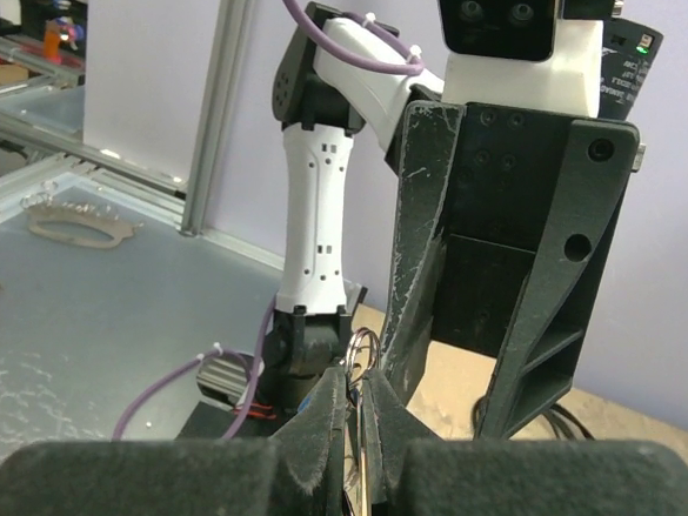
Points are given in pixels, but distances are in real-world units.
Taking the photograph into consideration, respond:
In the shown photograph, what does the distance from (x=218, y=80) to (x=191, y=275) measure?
28.4 centimetres

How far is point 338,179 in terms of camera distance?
0.538 metres

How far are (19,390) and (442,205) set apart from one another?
0.527m

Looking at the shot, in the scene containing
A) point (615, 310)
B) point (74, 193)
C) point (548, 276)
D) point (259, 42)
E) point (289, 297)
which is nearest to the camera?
point (548, 276)

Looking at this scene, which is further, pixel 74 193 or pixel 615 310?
pixel 74 193

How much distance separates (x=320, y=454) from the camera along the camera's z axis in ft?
0.259

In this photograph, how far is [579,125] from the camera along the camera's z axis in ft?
0.549

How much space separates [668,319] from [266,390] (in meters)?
0.623

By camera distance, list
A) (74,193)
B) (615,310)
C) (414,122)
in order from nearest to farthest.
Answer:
(414,122), (615,310), (74,193)

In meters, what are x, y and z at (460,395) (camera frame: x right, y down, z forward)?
(0.169, 0.199, 0.729)

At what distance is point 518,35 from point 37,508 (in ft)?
0.654

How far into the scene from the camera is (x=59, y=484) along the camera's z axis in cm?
3.2

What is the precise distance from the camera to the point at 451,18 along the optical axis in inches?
7.46

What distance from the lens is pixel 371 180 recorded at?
0.776 m

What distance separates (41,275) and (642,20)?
819 millimetres

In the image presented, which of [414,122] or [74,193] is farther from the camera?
[74,193]

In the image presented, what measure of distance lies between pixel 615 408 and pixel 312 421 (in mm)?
874

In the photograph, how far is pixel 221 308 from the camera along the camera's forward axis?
2.375 feet

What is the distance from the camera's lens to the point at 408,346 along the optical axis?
0.185m

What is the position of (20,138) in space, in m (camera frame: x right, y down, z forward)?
(-0.664, -0.246, 1.069)

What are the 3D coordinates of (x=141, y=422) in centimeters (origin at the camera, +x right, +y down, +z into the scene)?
(-21.2, 17.3, 53.9)

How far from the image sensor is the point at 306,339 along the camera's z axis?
52.7 centimetres

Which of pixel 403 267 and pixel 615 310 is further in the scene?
pixel 615 310
